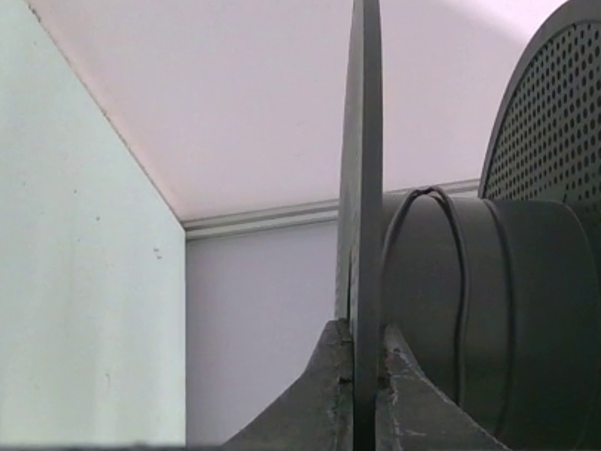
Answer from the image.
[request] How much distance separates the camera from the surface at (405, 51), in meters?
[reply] 0.782 meters
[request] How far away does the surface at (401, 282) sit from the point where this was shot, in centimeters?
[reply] 16.4 centimeters
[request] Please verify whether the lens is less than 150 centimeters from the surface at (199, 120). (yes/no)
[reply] yes
